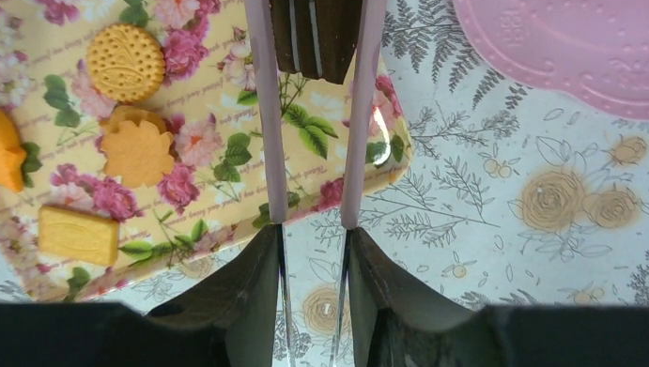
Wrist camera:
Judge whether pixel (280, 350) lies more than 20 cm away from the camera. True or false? true
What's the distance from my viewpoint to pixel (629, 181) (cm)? 26.8 cm
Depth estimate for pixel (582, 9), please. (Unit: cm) 24.5 cm
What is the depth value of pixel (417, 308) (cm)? 7.5 cm
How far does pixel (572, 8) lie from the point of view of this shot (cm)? 24.5 cm
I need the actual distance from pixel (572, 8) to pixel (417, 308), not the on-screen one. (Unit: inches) 9.9 in
